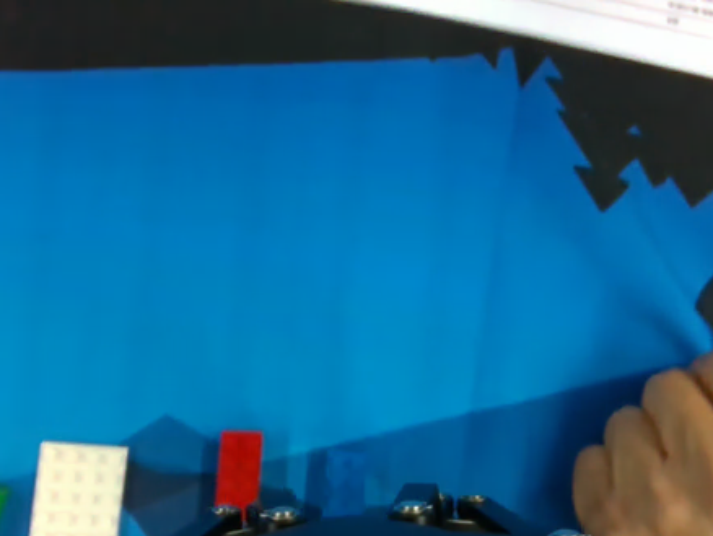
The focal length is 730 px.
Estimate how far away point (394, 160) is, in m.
0.31
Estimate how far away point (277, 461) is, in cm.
29.5
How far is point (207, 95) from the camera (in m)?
0.30
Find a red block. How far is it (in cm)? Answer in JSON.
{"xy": [236, 470], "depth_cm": 28.4}
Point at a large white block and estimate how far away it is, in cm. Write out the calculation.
Pixel: (77, 504)
Edge pixels: (34, 503), (119, 513)
Size in the image = √((119 − 34)² + (513 − 503)²) = 86 px
True size ≈ 3.2 cm
Depth = focal length × true size ÷ size in the image = 730 × 3.2 ÷ 86 = 27.2 cm
